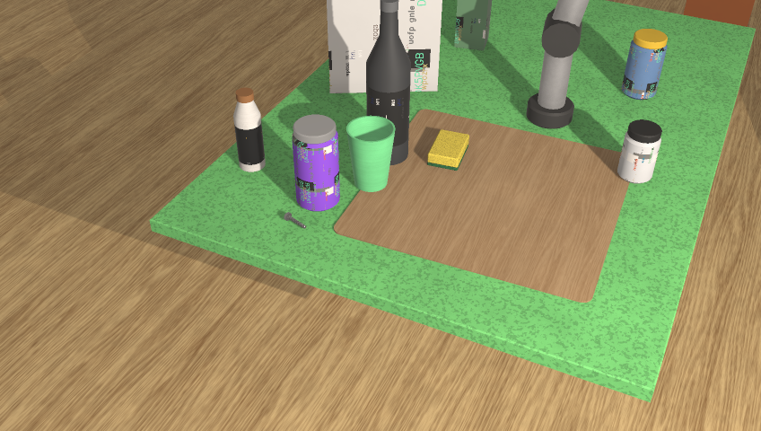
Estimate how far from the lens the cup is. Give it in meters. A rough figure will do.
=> 1.4
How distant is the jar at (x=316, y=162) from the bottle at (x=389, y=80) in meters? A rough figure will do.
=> 0.2
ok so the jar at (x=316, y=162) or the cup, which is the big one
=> jar
